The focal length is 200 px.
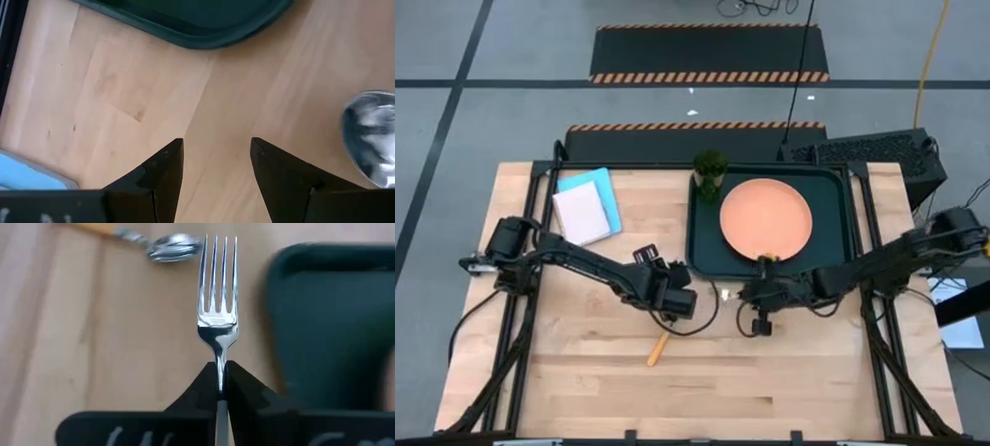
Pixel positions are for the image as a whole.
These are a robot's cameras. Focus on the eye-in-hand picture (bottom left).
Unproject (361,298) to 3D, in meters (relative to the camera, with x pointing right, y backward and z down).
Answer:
(0.168, -0.204, -0.037)

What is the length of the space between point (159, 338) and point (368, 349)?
18.9 cm

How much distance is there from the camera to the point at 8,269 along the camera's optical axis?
0.201 metres

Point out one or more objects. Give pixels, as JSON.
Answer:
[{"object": "fork", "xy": [217, 318]}, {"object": "tines", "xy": [213, 280]}]

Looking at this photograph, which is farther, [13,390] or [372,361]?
[372,361]

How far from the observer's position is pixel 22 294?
0.621ft

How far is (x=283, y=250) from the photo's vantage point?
0.203 metres

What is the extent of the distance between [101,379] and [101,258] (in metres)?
0.133

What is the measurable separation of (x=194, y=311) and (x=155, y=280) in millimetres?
54

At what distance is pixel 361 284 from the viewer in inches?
8.36

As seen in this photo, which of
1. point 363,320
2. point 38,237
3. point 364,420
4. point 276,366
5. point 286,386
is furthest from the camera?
point 38,237

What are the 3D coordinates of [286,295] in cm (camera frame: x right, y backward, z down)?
(8.8, -20.2, -4.0)

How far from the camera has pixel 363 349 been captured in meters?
0.179

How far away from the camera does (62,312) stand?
0.183 meters

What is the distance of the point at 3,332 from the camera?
17.1 cm

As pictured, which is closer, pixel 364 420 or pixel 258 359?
pixel 364 420

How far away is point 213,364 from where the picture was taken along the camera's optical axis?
0.332 feet

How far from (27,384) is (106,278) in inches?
4.55
